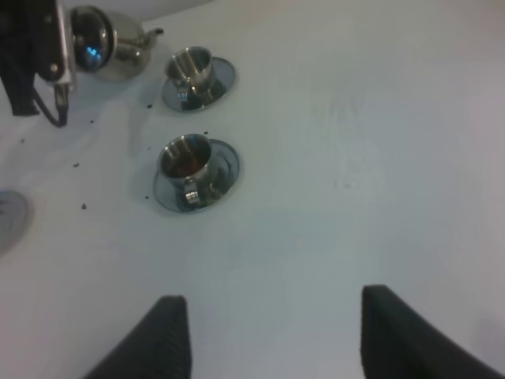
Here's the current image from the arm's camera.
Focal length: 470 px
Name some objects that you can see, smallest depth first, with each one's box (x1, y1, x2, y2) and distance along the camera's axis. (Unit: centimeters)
1. metal cup: [157, 134, 219, 205], 47.5 cm
2. metal saucer: [153, 139, 240, 213], 49.3 cm
3. metal cup: [165, 47, 216, 98], 56.0 cm
4. metal saucer: [162, 57, 236, 113], 59.8 cm

